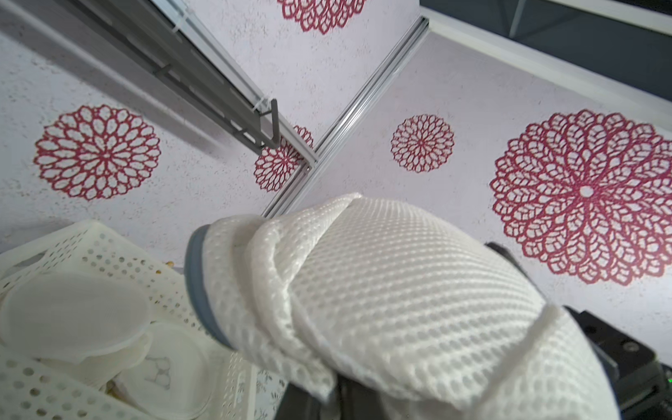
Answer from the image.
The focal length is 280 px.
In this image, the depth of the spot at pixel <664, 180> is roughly 57 cm.
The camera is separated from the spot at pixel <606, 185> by 60 cm.
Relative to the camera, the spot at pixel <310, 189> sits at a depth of 86 cm.
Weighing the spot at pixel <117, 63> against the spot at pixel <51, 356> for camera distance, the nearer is the spot at pixel <51, 356>.
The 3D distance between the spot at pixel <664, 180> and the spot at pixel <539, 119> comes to 26 cm.
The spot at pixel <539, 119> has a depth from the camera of 67 cm.
